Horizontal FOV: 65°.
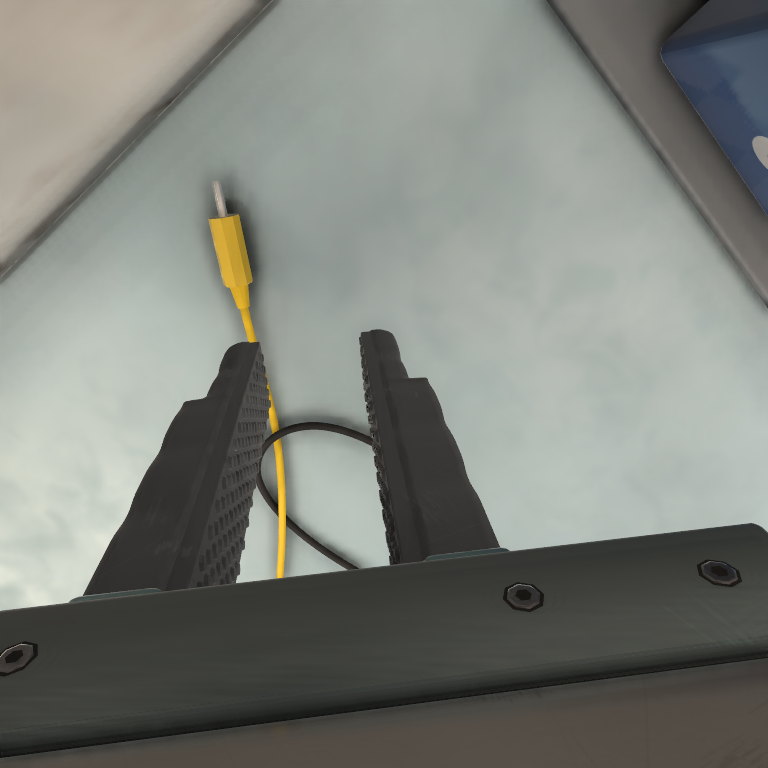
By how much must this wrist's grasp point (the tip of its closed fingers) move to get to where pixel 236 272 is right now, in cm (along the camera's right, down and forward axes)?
(-3.7, -4.0, 4.0)

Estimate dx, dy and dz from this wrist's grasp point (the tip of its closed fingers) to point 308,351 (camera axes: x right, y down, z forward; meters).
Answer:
(-0.010, -0.010, 0.067)

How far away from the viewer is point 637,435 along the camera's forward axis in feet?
0.955

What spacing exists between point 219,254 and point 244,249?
0.40 inches

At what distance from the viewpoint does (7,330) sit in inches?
10.60

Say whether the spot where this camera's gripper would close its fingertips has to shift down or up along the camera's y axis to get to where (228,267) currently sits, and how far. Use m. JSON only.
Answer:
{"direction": "up", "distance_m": 0.042}

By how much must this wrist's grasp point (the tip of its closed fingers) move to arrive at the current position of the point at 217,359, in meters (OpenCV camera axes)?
(-0.052, -0.006, 0.068)

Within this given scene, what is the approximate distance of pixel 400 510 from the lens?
108mm

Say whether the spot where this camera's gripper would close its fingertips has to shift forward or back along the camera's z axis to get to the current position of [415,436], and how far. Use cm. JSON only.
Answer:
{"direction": "back", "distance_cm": 7.6}

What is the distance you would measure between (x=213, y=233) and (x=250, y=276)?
2.2 cm

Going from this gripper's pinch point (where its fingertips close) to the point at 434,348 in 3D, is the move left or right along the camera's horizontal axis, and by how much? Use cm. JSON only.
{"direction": "right", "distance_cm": 4.7}

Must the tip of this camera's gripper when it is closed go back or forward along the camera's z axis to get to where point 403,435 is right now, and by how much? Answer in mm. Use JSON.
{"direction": "back", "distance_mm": 75}

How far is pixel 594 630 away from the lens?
2.61 inches

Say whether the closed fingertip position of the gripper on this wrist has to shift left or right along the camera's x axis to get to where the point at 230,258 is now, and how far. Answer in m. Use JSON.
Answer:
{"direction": "left", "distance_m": 0.038}

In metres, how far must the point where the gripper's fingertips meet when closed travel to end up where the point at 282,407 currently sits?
0.083

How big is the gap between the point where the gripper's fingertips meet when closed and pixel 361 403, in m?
0.080

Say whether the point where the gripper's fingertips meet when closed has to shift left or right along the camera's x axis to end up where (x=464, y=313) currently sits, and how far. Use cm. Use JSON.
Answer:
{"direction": "right", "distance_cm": 5.9}

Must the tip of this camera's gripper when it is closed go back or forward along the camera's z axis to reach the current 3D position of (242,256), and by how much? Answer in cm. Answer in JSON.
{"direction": "forward", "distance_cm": 4.0}

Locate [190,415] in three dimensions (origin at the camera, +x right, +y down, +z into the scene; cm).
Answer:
(-4.8, 0.8, 14.9)

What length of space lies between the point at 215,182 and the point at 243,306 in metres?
0.050
